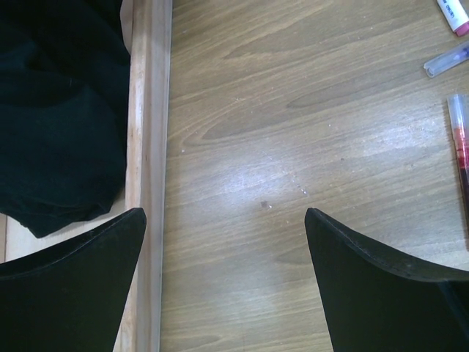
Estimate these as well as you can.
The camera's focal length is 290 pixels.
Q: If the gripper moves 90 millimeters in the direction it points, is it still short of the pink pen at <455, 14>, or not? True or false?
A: true
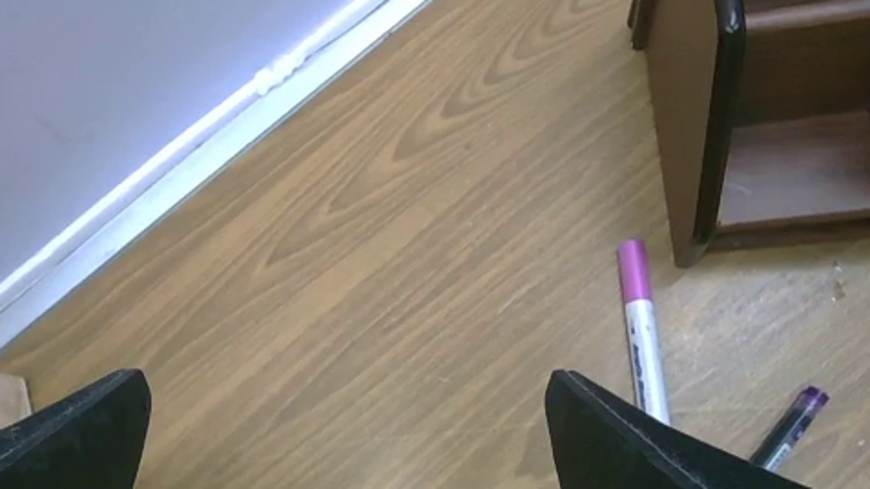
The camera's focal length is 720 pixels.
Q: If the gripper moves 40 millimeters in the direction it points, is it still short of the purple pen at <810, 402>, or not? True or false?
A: true
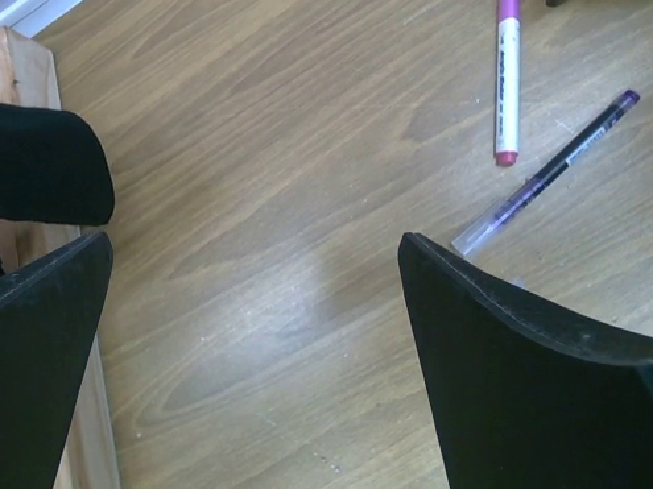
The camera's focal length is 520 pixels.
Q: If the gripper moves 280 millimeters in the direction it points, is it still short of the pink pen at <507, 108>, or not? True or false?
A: false
